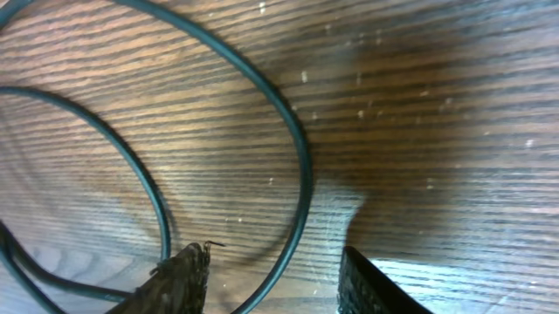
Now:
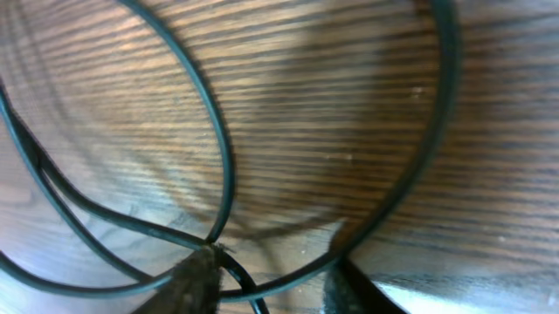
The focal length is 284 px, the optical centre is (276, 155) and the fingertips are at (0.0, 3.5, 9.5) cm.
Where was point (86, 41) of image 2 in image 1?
[45, 131]
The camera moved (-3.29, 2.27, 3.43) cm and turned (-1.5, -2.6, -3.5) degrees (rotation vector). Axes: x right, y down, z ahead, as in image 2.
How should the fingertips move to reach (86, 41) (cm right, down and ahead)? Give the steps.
Match in image 1: (45, 131)
Lens distortion: small
Corrected for the turn = (45, 131) rotated by (1.5, 2.6, 3.5) degrees = (67, 111)
Shift in y = 111 - 41 = 70 px
Pixels from centre = 111 - 155 = -44 px
Depth = (focal length * move down - pixels from centre * move ahead) / shift = (284 * 2.27 - (-44) * 3.43) / 70 = (644.68 - (-150.92)) / 70 = 795.6 / 70 = 11.4 cm
Right of the camera ≈ -7.8 cm
Down from the camera ≈ -4.6 cm
Offset = (right, down, depth) - fingertips = (-7.8, -4.6, 11.4) - (0.0, 3.5, 9.5) = (-7.8, -8.1, 1.9) cm
Between the fingers? no
